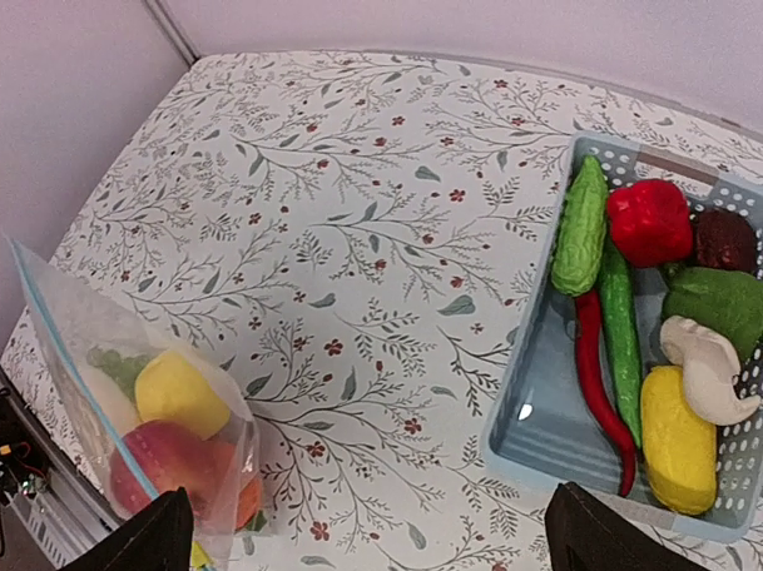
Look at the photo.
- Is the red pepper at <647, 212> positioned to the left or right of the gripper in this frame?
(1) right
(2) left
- 1
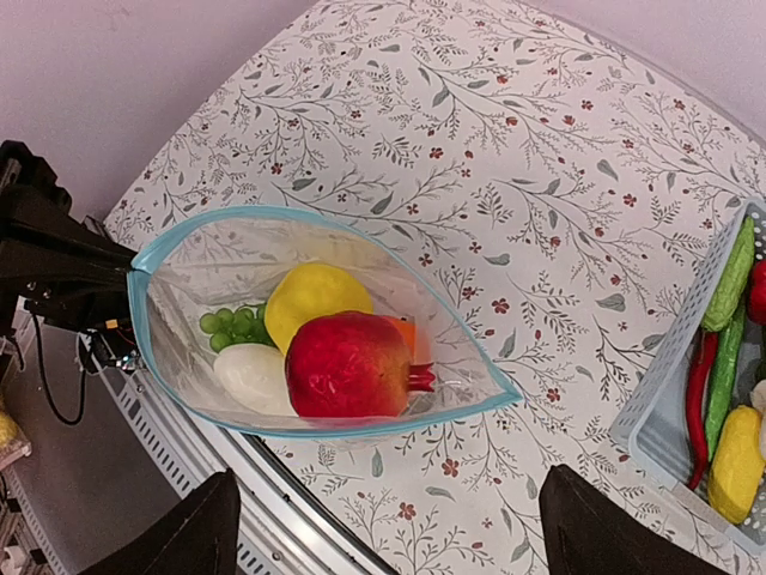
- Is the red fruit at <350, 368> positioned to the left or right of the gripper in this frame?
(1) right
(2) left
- 2
